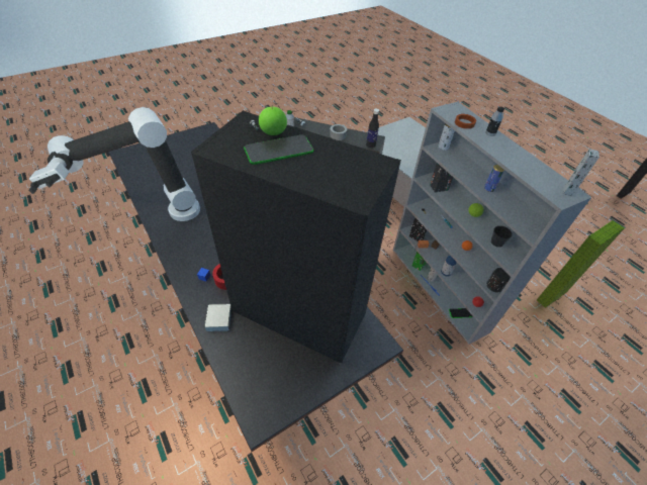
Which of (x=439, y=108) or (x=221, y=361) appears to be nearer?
(x=221, y=361)

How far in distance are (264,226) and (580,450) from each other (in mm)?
2083

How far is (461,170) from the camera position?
2.018 meters

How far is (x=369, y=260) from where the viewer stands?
1.076 m

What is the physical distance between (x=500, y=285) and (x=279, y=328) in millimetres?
1235

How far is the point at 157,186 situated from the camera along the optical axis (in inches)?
76.25

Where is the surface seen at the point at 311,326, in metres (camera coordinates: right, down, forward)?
(-0.038, 0.277, 1.271)

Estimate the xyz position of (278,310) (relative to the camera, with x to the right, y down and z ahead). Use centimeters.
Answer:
(-15.1, 23.0, 130.1)

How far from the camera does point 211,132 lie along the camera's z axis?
226.7 cm

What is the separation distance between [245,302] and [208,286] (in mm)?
255

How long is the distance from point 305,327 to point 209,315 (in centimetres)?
38.3

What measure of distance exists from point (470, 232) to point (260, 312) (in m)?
1.228

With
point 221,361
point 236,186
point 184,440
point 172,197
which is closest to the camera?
point 236,186

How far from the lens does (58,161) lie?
1.496 meters

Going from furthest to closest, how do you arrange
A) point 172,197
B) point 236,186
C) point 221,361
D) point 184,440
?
point 184,440 → point 172,197 → point 221,361 → point 236,186

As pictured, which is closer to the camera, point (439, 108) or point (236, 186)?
point (236, 186)

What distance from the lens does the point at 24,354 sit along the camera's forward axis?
7.215 feet

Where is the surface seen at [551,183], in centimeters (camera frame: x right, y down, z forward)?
(95.4, -24.7, 161.9)

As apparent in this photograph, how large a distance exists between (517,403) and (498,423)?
6.74 inches

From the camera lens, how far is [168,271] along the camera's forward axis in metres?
1.593

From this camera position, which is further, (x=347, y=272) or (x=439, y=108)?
(x=439, y=108)

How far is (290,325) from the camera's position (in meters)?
1.338

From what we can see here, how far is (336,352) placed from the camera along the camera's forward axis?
131.7 centimetres
